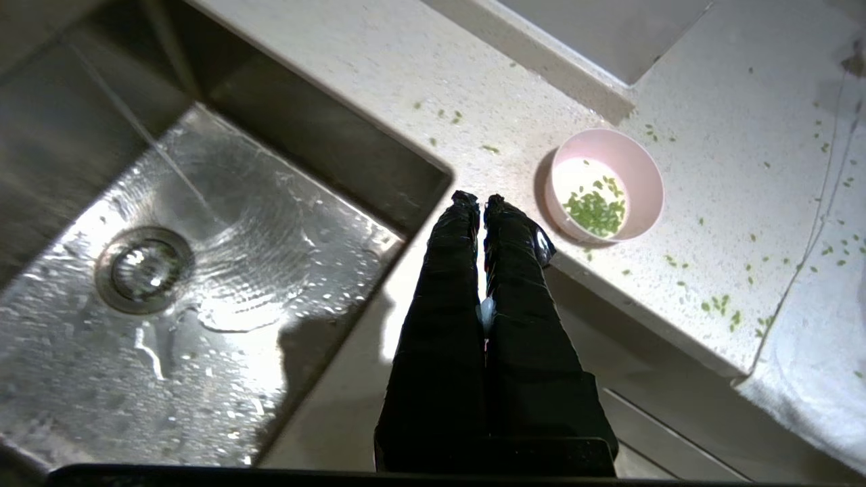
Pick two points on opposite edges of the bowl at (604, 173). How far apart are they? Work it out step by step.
Real span ≈ 12.4 cm
Edge pixels: (604, 128), (604, 243)
Span in the image = 243 - 128 = 115 px
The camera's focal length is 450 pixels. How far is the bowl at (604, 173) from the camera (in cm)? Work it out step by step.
Depth = focal length × real span / span in the image = 450 × 12.4 / 115 = 48.5 cm
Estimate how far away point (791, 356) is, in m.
0.474
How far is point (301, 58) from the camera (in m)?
0.469
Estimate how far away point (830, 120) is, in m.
0.576
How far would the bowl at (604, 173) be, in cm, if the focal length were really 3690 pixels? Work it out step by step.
Depth = focal length × real span / span in the image = 3690 × 12.4 / 115 = 397.9 cm
